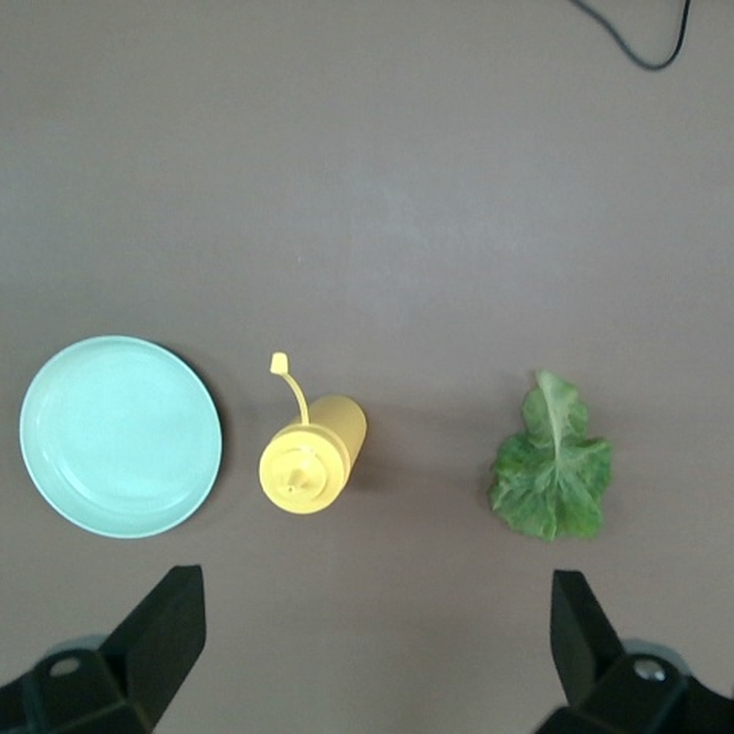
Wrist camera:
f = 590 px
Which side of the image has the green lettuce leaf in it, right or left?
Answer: Right.
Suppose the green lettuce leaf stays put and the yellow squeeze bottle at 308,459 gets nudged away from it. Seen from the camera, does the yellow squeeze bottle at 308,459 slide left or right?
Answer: Left.
